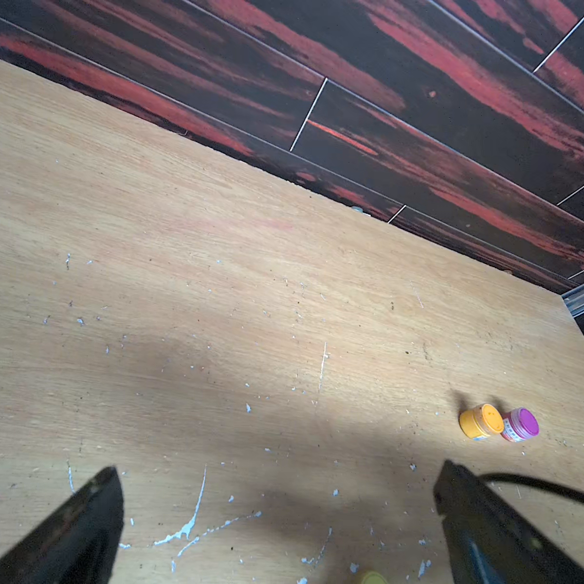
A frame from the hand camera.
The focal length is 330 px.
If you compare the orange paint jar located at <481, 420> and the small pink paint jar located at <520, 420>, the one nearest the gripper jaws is the orange paint jar.
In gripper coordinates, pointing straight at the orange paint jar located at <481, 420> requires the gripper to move down.
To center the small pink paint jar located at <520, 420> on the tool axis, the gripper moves 30.2 cm to the right and 22.6 cm down.
